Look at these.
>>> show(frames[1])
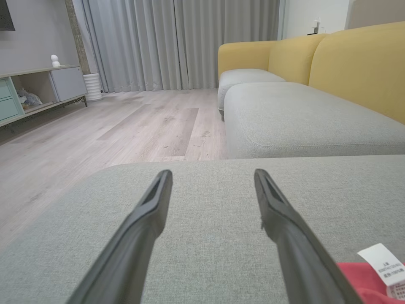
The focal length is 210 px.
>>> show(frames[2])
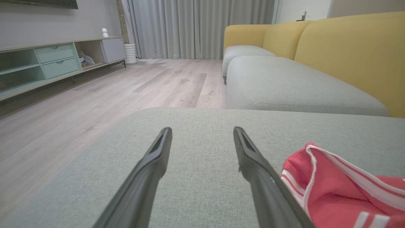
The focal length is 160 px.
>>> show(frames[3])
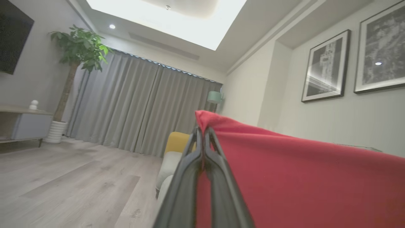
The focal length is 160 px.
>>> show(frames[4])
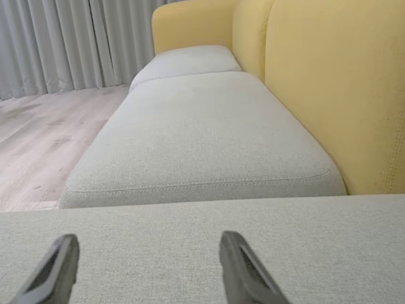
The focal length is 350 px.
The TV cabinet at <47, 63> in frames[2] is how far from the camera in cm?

About 141.3 cm

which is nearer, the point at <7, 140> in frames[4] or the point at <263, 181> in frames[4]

The point at <263, 181> in frames[4]

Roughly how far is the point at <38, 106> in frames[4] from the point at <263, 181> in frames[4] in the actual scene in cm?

About 301.2 cm

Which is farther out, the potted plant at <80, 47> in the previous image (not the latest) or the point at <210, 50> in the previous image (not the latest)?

The point at <210, 50> in the previous image (not the latest)

